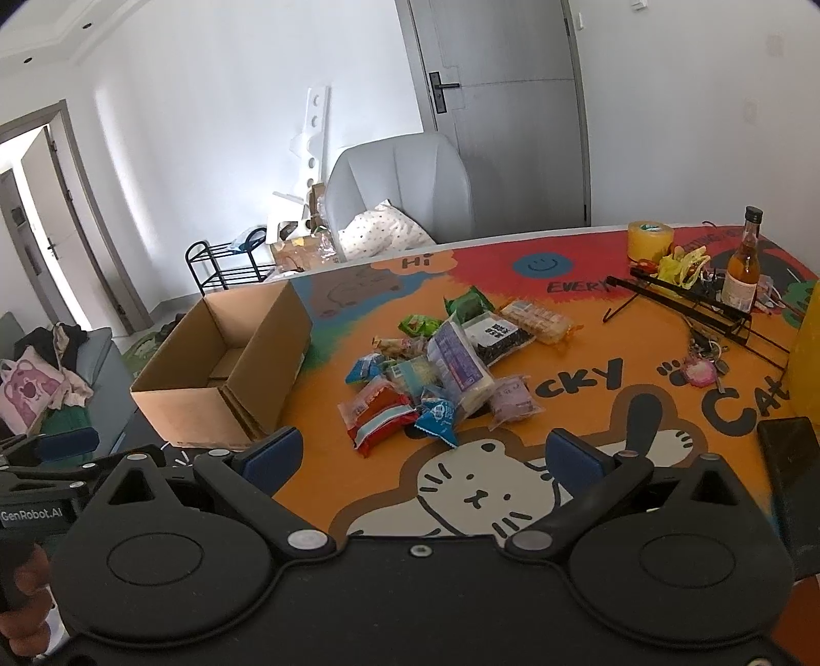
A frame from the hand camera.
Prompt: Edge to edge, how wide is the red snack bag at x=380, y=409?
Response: 69 millimetres

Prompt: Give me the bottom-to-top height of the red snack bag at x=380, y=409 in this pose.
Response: 32 millimetres

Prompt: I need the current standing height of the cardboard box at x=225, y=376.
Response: 103 millimetres

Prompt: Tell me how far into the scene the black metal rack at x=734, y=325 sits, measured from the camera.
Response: 349 millimetres

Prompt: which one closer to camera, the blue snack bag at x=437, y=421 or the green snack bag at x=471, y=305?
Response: The blue snack bag

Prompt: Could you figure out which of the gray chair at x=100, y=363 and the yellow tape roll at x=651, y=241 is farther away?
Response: The gray chair

